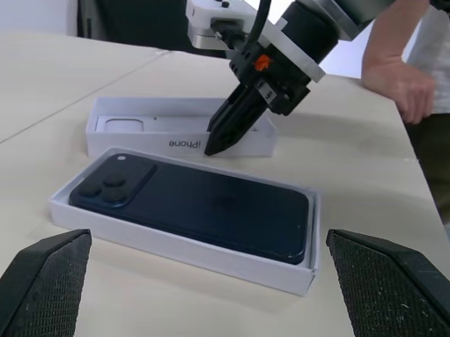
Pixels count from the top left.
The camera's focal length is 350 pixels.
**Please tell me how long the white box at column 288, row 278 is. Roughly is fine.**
~17cm

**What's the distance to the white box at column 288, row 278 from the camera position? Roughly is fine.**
~19cm

